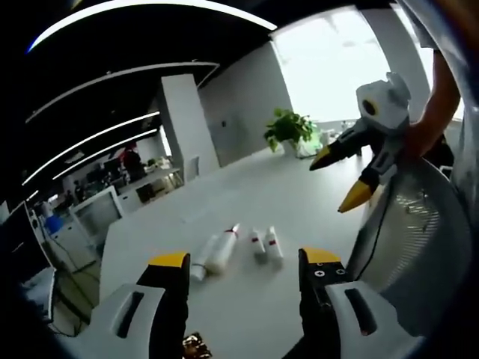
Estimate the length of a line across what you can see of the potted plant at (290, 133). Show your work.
Physical span ≈ 34.3 cm
Edges: (266, 125), (310, 140)
Apparent span = sqrt((310 - 266)^2 + (140 - 125)^2) = 46 px
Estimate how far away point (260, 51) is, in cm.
220.9
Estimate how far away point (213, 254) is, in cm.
33.6
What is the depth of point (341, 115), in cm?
188.7
